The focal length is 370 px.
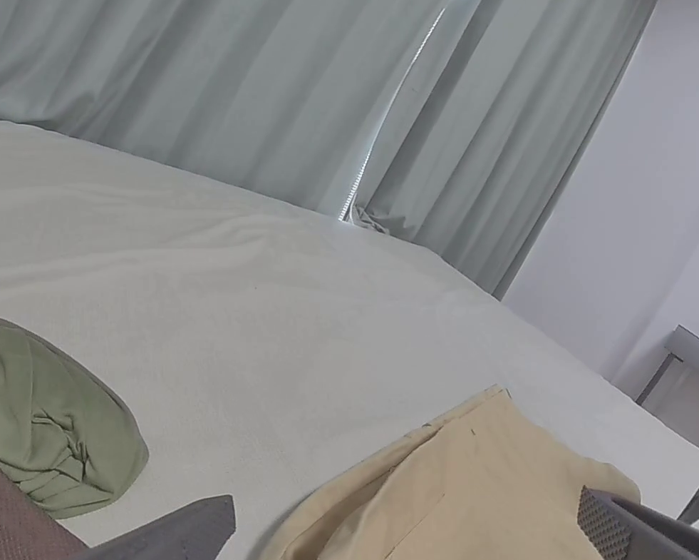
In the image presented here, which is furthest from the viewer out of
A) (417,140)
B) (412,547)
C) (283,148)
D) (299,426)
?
(417,140)

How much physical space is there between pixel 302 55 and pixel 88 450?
1.17m

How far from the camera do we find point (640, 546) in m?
0.05

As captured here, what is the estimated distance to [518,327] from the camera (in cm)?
111.1

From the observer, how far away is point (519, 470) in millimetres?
360

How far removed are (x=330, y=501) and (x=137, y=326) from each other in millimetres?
235

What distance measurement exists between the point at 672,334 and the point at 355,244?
226.3 centimetres

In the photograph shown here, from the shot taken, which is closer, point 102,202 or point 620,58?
point 102,202

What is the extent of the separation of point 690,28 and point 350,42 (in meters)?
2.32

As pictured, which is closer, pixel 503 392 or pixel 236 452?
pixel 236 452

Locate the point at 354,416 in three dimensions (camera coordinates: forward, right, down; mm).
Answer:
(344, 3, 132)

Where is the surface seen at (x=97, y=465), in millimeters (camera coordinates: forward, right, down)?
(169, -141, 97)

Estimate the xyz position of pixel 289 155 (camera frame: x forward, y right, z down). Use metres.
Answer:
(1.213, -0.203, -0.415)

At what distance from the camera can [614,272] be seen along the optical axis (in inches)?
71.71

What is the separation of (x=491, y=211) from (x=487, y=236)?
0.456 feet

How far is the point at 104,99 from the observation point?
0.85 meters

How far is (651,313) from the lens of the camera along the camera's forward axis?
5.801 ft

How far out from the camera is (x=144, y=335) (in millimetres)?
318

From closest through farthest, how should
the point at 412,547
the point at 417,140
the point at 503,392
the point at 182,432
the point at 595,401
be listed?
the point at 412,547 → the point at 182,432 → the point at 503,392 → the point at 595,401 → the point at 417,140

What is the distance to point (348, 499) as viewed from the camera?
0.23 m

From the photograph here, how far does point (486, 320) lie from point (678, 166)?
1.82m

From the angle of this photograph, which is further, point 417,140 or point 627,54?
point 627,54

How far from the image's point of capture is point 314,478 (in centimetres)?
25.5
